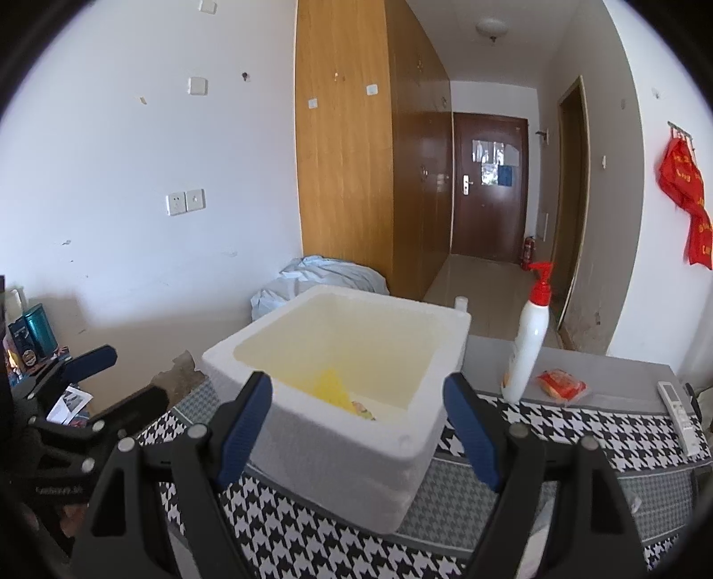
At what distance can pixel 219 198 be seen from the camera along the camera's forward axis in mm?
1028

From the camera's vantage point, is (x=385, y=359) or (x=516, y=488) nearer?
(x=516, y=488)

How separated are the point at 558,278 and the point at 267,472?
285.1cm

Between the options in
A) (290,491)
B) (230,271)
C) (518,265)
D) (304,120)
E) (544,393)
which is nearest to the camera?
(290,491)

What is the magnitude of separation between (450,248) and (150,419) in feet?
12.779

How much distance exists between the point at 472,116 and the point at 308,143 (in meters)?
2.746

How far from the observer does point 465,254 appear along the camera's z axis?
358.1cm

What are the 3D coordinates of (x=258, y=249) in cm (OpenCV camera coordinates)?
(-50.4, -27.5, 132.2)

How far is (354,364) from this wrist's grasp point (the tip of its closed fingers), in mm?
194

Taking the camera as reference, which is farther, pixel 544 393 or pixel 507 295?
pixel 507 295

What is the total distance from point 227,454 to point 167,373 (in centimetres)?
116.9

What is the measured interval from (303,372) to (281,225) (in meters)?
1.307

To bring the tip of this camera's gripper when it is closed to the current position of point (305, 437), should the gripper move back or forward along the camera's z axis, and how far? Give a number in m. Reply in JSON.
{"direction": "forward", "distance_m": 0.022}

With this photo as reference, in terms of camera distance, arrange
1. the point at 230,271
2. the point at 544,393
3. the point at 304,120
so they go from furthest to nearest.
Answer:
the point at 304,120 > the point at 230,271 > the point at 544,393

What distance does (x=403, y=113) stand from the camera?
4.084 ft

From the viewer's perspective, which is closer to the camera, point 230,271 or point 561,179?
point 230,271

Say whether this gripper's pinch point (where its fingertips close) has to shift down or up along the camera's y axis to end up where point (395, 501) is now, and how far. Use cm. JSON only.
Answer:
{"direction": "down", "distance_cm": 9.2}

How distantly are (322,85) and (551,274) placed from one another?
2.530 meters

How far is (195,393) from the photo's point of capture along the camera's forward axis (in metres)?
0.365

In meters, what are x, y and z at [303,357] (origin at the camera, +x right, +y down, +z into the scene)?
(-0.057, 0.058, 0.286)

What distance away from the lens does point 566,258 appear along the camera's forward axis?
2.028 m

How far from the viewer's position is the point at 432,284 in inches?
104.72

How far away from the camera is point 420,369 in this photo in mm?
280

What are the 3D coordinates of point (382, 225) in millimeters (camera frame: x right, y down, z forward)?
(130, -404, 1373)

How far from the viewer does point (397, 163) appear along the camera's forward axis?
126.6 centimetres

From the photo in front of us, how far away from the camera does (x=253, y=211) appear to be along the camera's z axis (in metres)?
1.231

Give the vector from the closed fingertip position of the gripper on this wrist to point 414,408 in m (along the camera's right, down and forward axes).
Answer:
(0.032, 0.024, 0.017)
